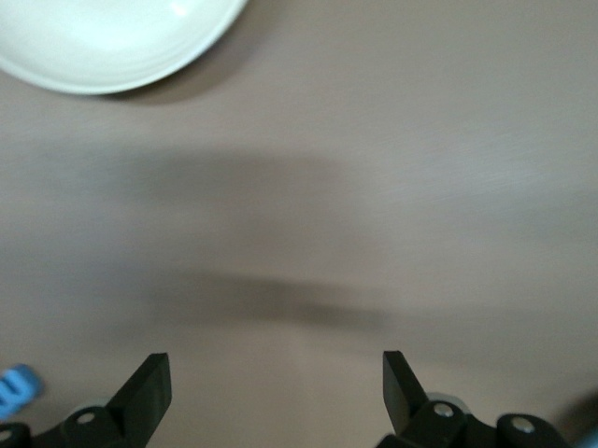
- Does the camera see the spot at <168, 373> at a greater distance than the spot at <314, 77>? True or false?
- False
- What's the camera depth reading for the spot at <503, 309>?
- 0.224 metres
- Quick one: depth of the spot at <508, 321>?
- 0.225 metres
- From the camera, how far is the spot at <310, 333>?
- 0.234 metres
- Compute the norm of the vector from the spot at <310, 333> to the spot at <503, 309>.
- 0.122 metres
